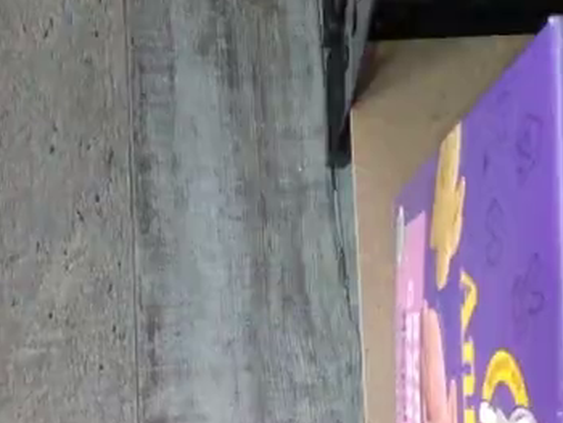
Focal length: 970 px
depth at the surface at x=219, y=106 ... 42.7 centimetres
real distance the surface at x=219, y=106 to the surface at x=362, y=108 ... 9.5 centimetres
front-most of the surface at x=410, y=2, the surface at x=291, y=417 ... the surface at x=410, y=2
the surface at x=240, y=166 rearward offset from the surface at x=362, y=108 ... 7.1 centimetres
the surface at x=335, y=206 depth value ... 42.1 centimetres
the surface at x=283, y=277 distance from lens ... 41.6 centimetres
